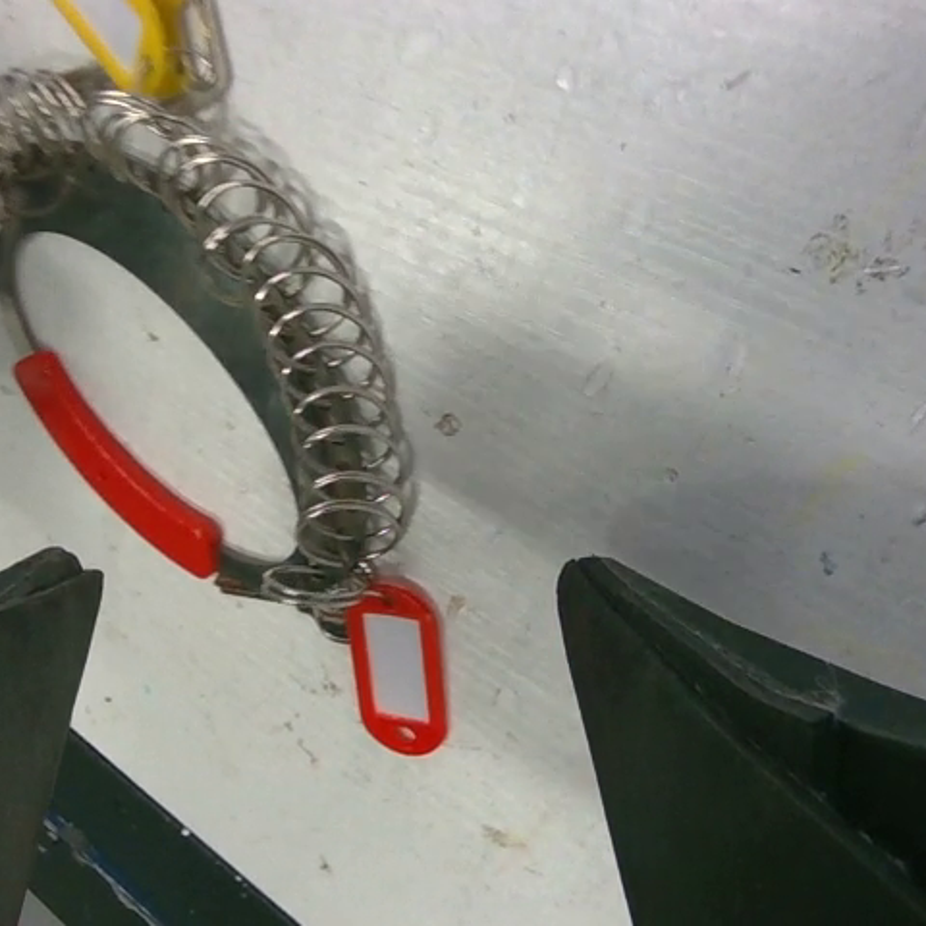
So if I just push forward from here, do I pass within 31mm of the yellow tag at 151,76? nope
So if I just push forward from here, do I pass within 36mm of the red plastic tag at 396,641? nope
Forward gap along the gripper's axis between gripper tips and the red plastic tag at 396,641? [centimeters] The forward offset of the red plastic tag at 396,641 from the gripper's fingertips along the gripper's pointing direction is 1.3cm.
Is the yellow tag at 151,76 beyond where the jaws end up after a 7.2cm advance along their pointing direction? yep
